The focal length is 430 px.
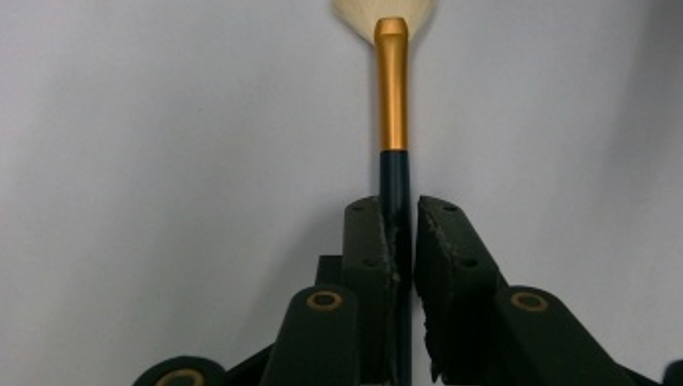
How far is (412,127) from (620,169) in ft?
0.190

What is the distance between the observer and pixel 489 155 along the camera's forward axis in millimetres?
113

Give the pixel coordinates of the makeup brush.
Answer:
[392, 97]

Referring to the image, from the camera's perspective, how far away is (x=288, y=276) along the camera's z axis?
0.361ft

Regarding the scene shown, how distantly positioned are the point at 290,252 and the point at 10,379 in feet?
0.246

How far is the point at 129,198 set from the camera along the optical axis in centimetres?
11.3

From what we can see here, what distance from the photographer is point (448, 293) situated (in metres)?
0.071

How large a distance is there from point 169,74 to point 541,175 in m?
0.103

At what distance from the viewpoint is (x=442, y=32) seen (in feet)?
0.387

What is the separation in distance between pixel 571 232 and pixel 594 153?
0.023m

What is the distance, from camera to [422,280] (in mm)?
86

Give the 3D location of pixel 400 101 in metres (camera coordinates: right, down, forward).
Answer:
(0.013, -0.020, 0.097)

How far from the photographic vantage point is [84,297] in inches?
4.32

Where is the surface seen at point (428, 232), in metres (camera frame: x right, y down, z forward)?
(0.017, 0.008, 0.083)

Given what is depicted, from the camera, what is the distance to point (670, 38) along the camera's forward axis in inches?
4.62
